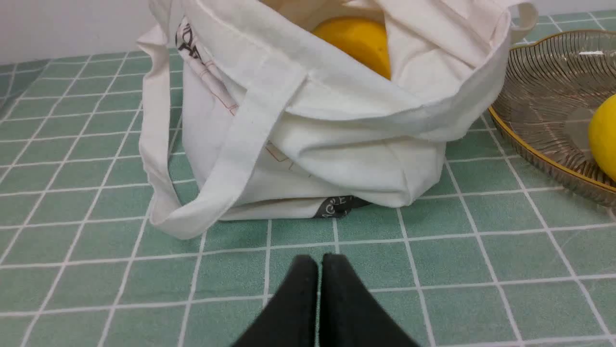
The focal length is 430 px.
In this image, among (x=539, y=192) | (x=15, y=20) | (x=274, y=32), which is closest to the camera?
(x=274, y=32)

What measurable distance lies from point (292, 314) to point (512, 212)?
0.28 m

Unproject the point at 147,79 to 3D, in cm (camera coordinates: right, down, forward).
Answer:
(-14.9, -9.1, 40.0)

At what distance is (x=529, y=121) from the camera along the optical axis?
377 millimetres

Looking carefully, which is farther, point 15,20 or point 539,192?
point 15,20

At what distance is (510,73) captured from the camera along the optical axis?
1.347 ft

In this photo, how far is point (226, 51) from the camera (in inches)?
9.68

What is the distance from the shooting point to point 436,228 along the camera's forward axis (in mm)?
300

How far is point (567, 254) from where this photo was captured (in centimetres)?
27.9

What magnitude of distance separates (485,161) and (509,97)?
3.37 inches

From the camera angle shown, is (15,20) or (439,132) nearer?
(439,132)

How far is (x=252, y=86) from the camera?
9.54 inches

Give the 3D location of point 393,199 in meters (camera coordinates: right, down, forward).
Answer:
(0.052, 0.013, 0.273)

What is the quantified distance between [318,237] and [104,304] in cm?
14.1

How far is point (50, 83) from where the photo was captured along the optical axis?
49.2 centimetres

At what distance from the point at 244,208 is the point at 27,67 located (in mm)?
395

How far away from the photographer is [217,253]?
0.29 metres

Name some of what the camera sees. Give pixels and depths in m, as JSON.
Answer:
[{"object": "dark tag", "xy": [339, 206], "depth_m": 0.298}, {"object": "green grid cloth", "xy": [433, 269], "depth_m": 0.275}]
